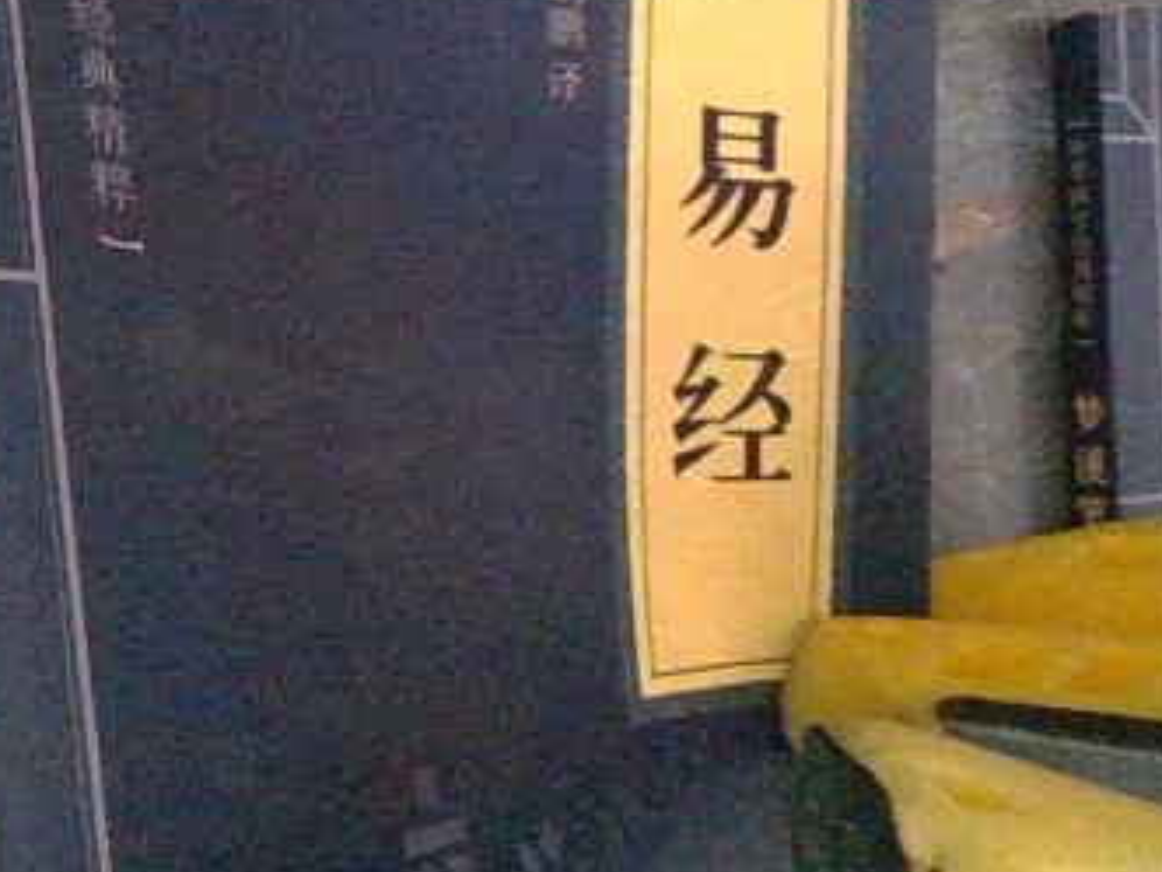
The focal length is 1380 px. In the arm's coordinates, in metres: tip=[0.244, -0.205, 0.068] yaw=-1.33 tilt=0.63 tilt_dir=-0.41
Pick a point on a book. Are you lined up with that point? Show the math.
Book: pixel (404, 134)
Spot straight below the gripper: (184, 633)
Offset right in the image ≈ 0.020 m
Offset up in the image ≈ 0.052 m
Image right, in the arm's axes = (cos(yaw), sin(yaw)) = (cos(-1.33), sin(-1.33)) = (0.238, -0.971)
Image up, in the arm's axes = (-sin(yaw), cos(yaw)) = (0.971, 0.238)
Move = offset right × image right + offset up × image up = 0.020 × (0.238, -0.971) + 0.052 × (0.971, 0.238) = (0.055, -0.007) m
New position = tip + move = (0.244, -0.205) + (0.055, -0.007) = (0.299, -0.212) m
Length of the move = √(0.055² + (-0.007)²) = 0.055 m
Lined up (within 0.02 m)? 0.055 ≥ 0.02, so no
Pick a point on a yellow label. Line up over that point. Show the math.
Yellow label: pixel (736, 106)
Spot straight below the gripper: (184, 633)
Offset right in the image ≈ 0.064 m
Offset up in the image ≈ 0.058 m
Image right, in the arm's axes = (cos(yaw), sin(yaw)) = (cos(-1.33), sin(-1.33)) = (0.238, -0.971)
Image up, in the arm's axes = (-sin(yaw), cos(yaw)) = (0.971, 0.238)
Move = offset right × image right + offset up × image up = 0.064 × (0.238, -0.971) + 0.058 × (0.971, 0.238) = (0.072, -0.048) m
New position = tip + move = (0.244, -0.205) + (0.072, -0.048) = (0.316, -0.253) m
Length of the move = √(0.072² + (-0.048)²) = 0.087 m
Lined up to begin with (within 0.02 m)? 0.087 ≥ 0.02, so no
